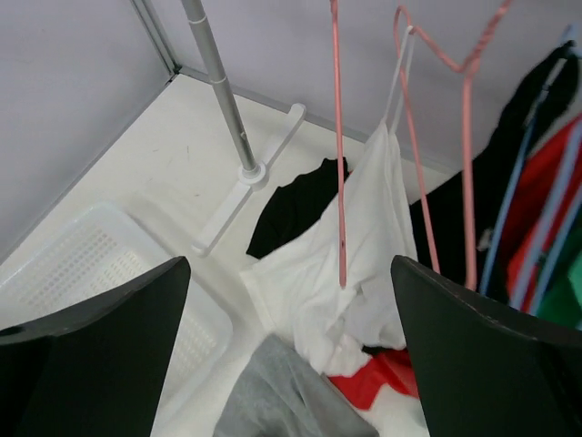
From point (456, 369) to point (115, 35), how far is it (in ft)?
2.921

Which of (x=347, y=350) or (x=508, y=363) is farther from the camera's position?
(x=347, y=350)

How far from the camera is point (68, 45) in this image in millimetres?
675

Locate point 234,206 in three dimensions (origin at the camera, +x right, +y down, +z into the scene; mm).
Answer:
(-107, -31, 657)

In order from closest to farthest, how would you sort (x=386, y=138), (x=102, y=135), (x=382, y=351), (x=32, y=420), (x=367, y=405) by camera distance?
(x=32, y=420) < (x=386, y=138) < (x=382, y=351) < (x=367, y=405) < (x=102, y=135)

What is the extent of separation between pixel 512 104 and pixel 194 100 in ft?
2.195

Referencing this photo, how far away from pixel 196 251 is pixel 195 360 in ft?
0.589

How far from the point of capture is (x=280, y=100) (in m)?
0.784

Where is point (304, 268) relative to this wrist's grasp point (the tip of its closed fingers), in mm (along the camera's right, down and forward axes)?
(21, 55, 423)

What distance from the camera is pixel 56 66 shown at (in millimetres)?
673

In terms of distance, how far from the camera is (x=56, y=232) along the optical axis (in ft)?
1.879

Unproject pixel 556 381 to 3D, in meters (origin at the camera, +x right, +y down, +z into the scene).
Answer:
(0.043, 0.026, 0.057)

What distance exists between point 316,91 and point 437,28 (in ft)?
0.885

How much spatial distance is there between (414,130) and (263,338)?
43.8 centimetres

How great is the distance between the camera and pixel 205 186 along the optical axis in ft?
2.320

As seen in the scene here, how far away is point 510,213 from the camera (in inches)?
15.94

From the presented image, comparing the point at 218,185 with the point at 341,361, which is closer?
the point at 341,361

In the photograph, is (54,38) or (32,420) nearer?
(32,420)

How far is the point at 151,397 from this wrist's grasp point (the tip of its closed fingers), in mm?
69

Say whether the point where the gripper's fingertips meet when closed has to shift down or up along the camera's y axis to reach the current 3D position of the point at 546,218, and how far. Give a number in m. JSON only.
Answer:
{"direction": "up", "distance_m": 0.022}

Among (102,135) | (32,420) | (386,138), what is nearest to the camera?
(32,420)

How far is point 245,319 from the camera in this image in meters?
0.581

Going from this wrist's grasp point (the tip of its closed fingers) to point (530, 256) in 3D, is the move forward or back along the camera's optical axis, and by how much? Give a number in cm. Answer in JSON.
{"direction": "forward", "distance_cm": 19.9}

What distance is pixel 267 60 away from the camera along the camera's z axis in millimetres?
704

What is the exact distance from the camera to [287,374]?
20.33 inches

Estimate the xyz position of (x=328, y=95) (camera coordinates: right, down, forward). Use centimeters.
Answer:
(7.2, -25.0, 69.1)

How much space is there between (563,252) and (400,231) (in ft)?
0.512
